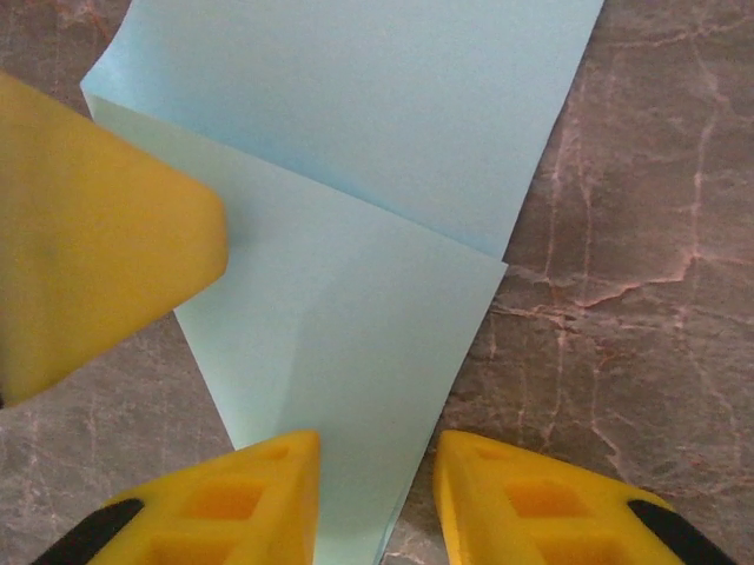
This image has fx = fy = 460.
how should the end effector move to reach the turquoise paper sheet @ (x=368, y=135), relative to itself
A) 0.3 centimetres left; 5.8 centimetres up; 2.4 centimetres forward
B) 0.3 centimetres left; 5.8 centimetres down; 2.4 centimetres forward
A

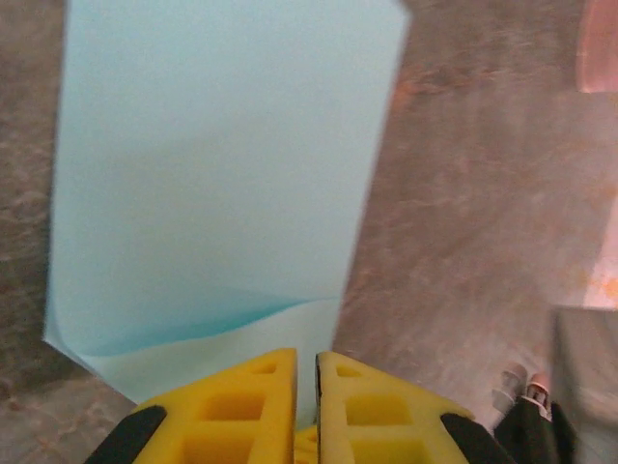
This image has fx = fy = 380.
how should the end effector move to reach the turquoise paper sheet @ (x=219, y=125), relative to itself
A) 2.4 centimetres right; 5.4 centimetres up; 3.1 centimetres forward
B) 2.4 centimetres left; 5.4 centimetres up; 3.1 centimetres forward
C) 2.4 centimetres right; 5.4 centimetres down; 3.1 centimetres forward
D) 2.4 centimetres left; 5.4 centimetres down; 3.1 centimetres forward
B

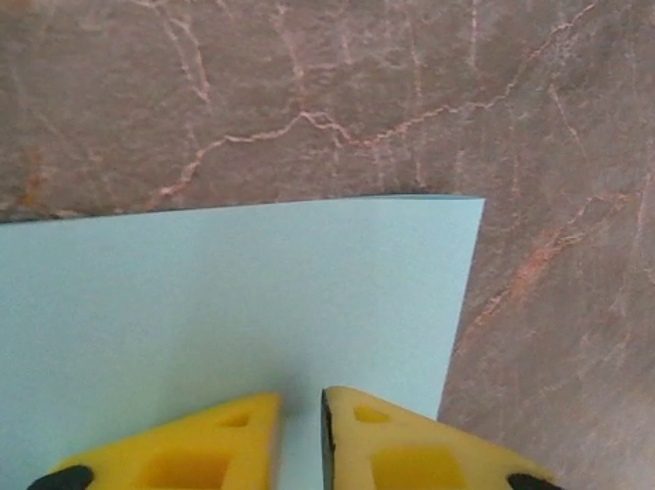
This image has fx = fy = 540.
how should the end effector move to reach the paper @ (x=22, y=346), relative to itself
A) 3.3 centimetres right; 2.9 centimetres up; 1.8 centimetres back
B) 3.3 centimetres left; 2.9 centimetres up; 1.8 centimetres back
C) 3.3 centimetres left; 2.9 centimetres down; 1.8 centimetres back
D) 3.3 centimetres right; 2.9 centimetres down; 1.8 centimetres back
B

